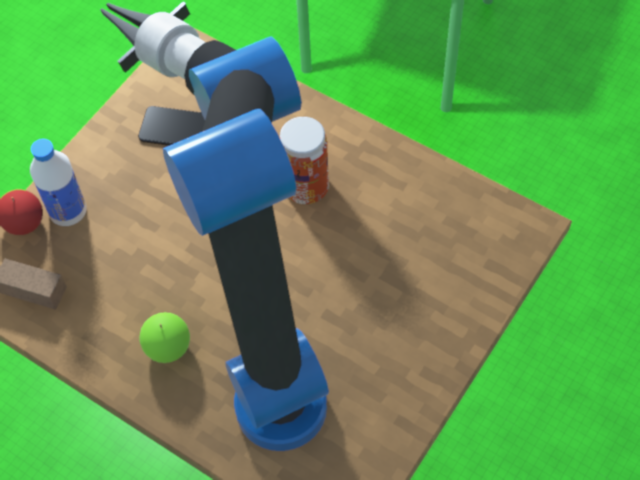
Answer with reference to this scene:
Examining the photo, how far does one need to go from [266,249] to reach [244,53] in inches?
10.24

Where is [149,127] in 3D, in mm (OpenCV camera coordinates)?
(-271, -179, 1829)

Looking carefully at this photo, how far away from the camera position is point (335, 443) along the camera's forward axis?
1.565m

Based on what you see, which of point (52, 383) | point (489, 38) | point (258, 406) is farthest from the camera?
point (489, 38)

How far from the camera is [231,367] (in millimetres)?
1468

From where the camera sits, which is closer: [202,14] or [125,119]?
[125,119]

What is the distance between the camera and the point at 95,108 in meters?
2.963

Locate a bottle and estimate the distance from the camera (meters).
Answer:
(56, 184), 1.655 meters

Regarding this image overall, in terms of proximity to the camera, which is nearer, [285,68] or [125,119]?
[285,68]

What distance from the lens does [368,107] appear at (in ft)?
9.643

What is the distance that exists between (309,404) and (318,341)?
0.116m

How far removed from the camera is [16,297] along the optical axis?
5.539ft

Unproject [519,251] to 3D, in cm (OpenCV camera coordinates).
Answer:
(29.5, 1.7, 170.6)

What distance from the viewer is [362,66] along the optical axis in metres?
3.006

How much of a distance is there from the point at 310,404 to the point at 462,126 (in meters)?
1.485

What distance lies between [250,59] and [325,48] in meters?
1.728

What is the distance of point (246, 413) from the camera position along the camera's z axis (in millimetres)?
1525

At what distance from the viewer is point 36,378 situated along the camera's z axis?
258.7 centimetres
